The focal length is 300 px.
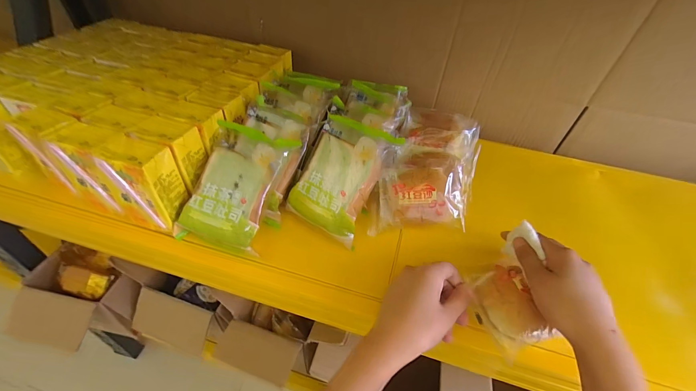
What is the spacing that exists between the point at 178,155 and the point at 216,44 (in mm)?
309

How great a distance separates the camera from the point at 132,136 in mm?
347

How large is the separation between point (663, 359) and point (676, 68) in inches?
20.98

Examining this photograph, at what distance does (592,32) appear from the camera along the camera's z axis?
0.440 m

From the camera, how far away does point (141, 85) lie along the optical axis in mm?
427

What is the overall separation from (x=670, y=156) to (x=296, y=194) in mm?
661

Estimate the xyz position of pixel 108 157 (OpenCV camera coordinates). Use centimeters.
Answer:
(-25.0, -4.0, 31.7)

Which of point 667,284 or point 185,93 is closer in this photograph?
point 185,93

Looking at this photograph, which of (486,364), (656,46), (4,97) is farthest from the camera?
(656,46)

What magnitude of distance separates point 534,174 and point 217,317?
644mm

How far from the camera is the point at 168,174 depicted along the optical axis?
1.120ft

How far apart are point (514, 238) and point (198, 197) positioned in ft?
1.178

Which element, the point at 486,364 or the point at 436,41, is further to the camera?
the point at 436,41

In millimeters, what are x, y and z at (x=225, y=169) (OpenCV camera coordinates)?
(-147, -32, 364)

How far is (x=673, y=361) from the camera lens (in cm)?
57.0

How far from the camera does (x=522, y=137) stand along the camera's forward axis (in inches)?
23.51

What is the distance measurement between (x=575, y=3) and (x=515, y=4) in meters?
0.075

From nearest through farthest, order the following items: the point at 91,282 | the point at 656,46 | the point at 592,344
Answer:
the point at 592,344
the point at 656,46
the point at 91,282

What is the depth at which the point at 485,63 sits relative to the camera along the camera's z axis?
0.520 meters

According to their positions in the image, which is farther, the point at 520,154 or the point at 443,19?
the point at 520,154

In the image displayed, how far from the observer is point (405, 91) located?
51.6 centimetres

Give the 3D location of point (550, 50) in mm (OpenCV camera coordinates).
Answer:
(314, -224, 470)

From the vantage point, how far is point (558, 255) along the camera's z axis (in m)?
0.289
